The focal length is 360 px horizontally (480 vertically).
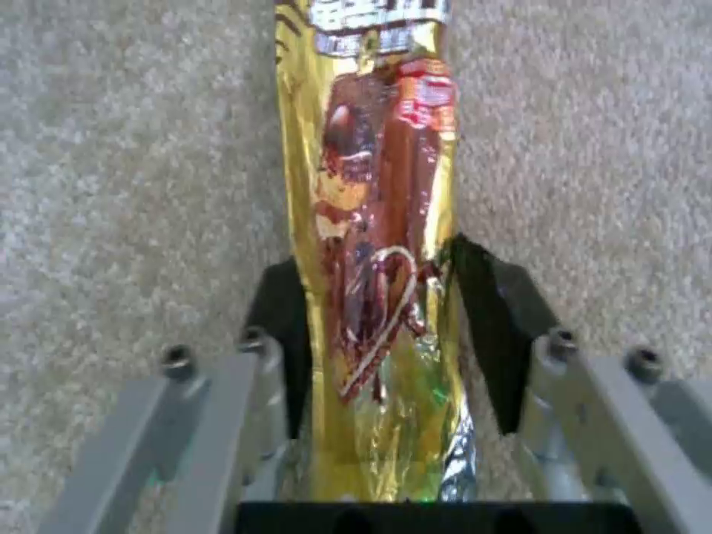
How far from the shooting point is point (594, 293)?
0.134 meters

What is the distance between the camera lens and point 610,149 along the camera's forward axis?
142 millimetres

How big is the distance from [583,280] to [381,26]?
10.3cm

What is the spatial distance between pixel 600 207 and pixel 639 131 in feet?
0.094

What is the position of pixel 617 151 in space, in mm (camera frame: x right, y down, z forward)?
(103, -35, 141)

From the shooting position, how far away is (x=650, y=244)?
133mm

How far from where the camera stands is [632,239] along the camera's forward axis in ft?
0.443

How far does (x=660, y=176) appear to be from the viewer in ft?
0.449

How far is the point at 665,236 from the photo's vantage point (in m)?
0.133

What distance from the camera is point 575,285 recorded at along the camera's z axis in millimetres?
135

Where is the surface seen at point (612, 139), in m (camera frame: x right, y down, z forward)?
(0.102, -0.039, 0.142)

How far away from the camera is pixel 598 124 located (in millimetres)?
144

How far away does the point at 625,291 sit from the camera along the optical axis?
0.132 metres

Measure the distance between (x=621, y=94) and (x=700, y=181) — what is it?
3.7 centimetres

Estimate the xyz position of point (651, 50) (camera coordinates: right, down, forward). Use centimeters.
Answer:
(12.0, -6.7, 14.6)
